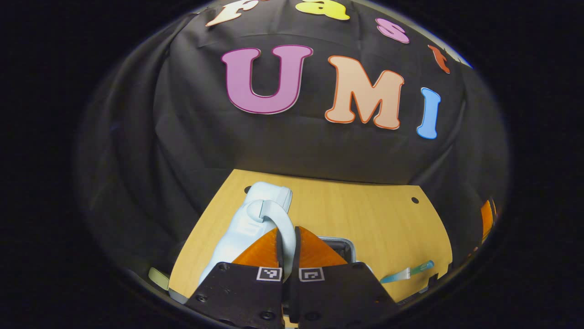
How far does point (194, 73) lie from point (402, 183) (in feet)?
4.088

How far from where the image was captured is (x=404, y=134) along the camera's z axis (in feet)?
1.682

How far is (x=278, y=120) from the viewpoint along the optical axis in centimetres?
52.3

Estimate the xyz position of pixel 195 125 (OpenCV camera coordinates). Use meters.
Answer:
(-0.443, -0.215, 0.547)

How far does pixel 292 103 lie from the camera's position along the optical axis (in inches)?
18.30

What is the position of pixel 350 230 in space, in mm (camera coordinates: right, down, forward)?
(223, 274, 474)

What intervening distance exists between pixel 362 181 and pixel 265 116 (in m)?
0.599

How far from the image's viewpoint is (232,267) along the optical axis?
0.062 metres

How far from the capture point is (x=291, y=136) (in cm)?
56.8

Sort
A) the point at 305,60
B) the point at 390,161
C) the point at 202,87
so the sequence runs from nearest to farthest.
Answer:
the point at 305,60 → the point at 202,87 → the point at 390,161

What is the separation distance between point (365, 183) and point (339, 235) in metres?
0.391

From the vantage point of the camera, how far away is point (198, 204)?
83.0 centimetres

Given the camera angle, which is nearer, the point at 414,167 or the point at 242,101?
the point at 242,101

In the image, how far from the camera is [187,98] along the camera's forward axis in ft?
1.493

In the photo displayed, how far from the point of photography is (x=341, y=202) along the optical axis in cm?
59.9

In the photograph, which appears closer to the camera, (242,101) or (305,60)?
(305,60)

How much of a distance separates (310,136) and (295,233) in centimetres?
48.6

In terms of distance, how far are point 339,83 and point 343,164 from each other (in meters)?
0.400

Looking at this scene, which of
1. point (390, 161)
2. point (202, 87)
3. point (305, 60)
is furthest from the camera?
point (390, 161)

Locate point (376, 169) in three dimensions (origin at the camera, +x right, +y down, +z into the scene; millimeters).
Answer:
(429, 16, 646)

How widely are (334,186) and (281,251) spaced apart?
640 mm

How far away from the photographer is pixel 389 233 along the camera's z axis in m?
0.435

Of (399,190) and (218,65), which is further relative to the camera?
(399,190)
